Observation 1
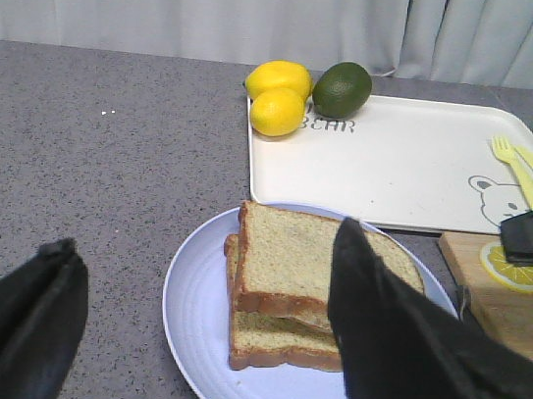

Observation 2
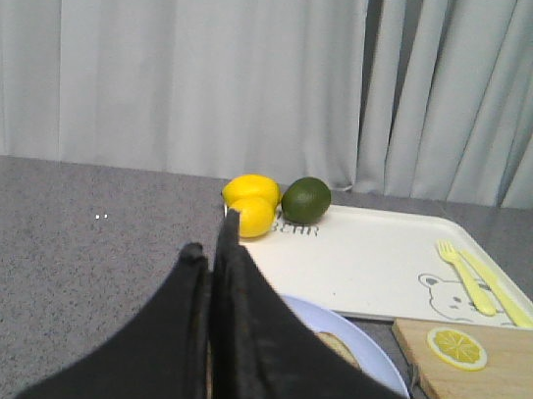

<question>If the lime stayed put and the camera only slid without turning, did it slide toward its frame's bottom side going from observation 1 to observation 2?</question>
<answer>no</answer>
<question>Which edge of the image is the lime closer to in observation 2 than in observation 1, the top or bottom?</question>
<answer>bottom</answer>
